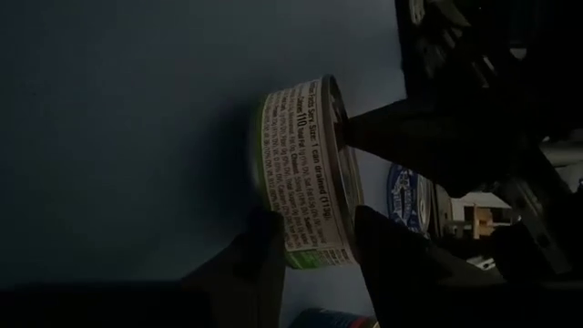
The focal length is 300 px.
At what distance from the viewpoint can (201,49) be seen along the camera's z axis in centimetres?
11.6

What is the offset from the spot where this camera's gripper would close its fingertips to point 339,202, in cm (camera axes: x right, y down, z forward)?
(0.6, -0.6, -0.6)

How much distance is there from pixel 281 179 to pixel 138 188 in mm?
47

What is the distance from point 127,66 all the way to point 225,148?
0.152 feet

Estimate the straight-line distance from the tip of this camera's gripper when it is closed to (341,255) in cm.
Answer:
1.7

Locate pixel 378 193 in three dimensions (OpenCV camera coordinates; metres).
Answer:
(0.086, 0.027, 0.299)

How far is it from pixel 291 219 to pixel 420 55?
0.600 ft

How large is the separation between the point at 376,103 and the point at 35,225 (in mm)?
285

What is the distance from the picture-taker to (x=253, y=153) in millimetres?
114

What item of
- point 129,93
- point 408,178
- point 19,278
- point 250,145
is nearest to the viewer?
point 19,278

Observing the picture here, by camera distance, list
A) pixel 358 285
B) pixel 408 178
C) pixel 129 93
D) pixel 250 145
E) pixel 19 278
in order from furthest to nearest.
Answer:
1. pixel 408 178
2. pixel 358 285
3. pixel 250 145
4. pixel 129 93
5. pixel 19 278

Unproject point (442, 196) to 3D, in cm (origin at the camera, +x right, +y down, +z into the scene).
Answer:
(28.0, 5.6, 55.3)

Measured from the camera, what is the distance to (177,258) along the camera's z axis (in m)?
0.104

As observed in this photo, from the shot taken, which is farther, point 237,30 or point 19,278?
point 237,30

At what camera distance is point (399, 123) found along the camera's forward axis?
15.6 centimetres

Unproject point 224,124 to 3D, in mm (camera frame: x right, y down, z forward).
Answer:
(-29, -18, 124)

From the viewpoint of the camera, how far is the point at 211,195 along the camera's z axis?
0.385 feet

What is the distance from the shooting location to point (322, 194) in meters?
0.104

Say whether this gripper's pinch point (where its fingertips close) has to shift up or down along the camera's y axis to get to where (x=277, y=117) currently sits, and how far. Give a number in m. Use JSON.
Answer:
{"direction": "up", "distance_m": 0.038}

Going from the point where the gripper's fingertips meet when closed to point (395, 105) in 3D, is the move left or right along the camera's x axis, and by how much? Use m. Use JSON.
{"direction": "right", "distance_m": 0.047}

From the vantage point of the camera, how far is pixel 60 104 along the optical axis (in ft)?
0.255

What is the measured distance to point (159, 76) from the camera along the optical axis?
10.1cm

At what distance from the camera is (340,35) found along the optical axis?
0.748ft

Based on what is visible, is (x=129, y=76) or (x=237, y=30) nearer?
(x=129, y=76)

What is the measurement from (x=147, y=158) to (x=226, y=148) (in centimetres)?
3.5

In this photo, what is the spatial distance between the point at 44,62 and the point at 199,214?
65mm

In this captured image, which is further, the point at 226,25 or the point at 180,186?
the point at 226,25
